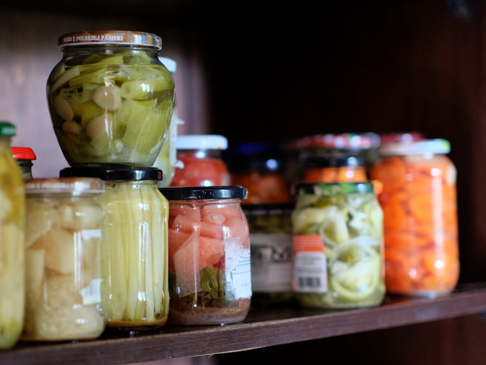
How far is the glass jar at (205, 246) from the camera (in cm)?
76.4
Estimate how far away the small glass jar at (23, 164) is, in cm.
78.7
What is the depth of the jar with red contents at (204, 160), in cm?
96.5
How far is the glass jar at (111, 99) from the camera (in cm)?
72.8
